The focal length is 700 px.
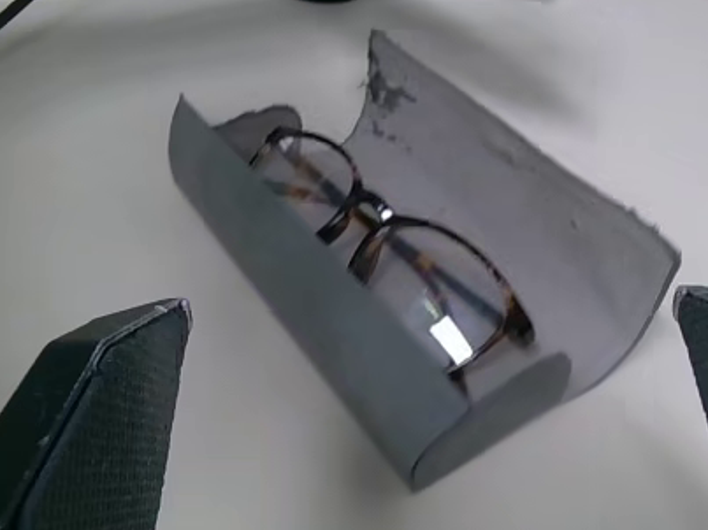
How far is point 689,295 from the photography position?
0.322 ft

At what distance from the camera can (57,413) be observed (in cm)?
6.5

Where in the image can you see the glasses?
(390, 253)

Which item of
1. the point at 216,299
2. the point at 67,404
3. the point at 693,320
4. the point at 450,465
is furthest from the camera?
the point at 216,299

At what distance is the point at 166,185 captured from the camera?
28.0cm

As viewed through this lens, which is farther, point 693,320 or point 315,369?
point 315,369

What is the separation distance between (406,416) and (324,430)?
0.034m

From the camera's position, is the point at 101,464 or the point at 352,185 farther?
the point at 352,185

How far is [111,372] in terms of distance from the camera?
7.4cm

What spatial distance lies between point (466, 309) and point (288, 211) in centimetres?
7.2

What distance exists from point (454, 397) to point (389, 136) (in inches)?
5.86

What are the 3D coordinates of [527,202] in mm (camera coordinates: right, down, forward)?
(61, -22, 241)

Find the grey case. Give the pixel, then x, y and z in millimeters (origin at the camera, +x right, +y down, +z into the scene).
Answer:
[513,302], at (57, 13, 245)

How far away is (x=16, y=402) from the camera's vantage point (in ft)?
0.219

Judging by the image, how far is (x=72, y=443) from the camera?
0.064m

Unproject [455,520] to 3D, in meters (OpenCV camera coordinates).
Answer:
(0.027, 0.069, 0.184)

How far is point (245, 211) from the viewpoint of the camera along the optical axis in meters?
0.226

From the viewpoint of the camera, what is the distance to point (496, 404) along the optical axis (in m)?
0.181

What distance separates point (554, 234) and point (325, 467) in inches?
4.31
